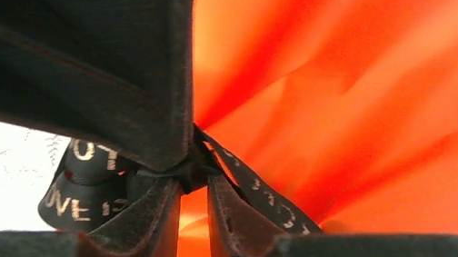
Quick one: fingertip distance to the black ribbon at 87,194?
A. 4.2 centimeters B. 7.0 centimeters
A.
